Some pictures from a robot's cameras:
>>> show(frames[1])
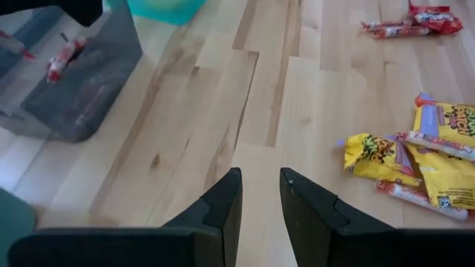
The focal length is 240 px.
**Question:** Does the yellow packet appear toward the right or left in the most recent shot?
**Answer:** right

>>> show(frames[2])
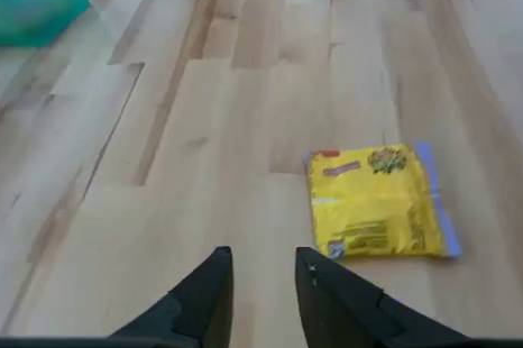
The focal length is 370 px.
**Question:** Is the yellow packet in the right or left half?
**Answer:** right

